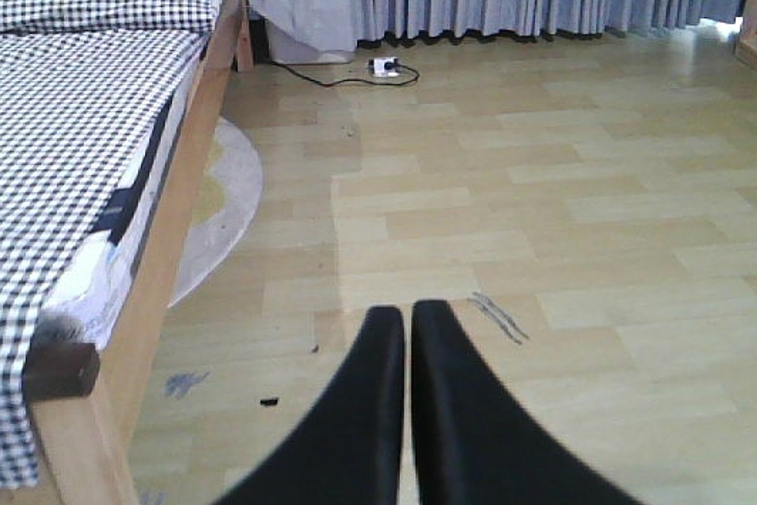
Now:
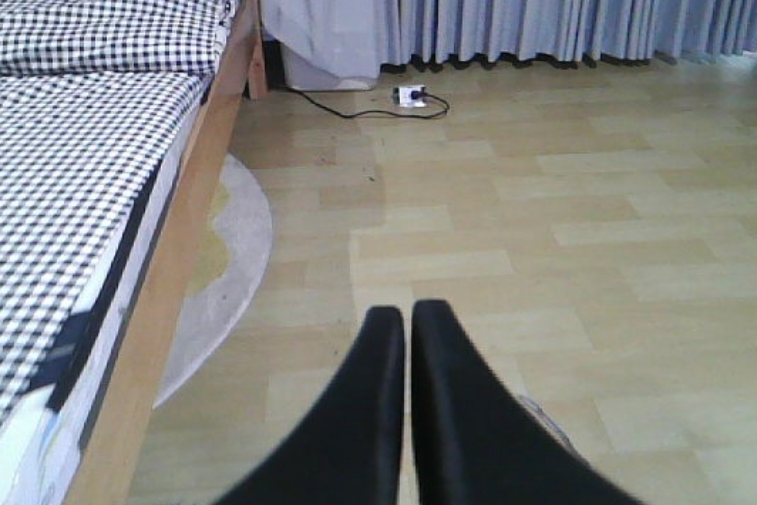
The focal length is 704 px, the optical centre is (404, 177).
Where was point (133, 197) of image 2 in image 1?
[154, 116]
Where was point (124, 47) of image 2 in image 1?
[134, 8]
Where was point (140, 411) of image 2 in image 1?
[166, 278]
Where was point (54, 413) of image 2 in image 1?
[114, 245]
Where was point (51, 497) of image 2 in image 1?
[115, 299]
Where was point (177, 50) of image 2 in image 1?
[180, 11]
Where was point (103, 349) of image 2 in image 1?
[142, 216]
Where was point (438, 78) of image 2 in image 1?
[410, 53]
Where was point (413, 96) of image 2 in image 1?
[386, 66]
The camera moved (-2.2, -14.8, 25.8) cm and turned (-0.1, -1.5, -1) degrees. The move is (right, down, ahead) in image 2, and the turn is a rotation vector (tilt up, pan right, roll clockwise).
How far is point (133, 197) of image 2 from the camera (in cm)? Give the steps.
Same point in image 1: (154, 116)
Lens distortion: small
Without the rotation = (154, 116) rotated by (0.1, 1.5, 1) degrees = (176, 111)
Parallax in y = 111 - 197 = -86 px
Pixels from centre = 111 - 177 = -66 px
Depth = (focal length × move down - pixels from centre × move ahead) / parallax = (704 × (-14.8) - (-66) × 25.8) / (-86) = (-10419.2 - (-1702.8)) / (-86) = -8716.4 / (-86) = 101.4 cm
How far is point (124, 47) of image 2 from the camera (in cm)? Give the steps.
Same point in image 1: (134, 8)
Lens distortion: small
Without the rotation = (134, 8) rotated by (0.1, 1.5, 1) degrees = (158, 4)
Parallax in y = 4 - 47 = -43 px
Pixels from centre = 4 - 177 = -173 px
Depth = (focal length × move down - pixels from centre × move ahead) / parallax = (704 × (-14.8) - (-173) × 25.8) / (-43) = (-10419.2 - (-4463.4)) / (-43) = -5955.8 / (-43) = 138.5 cm
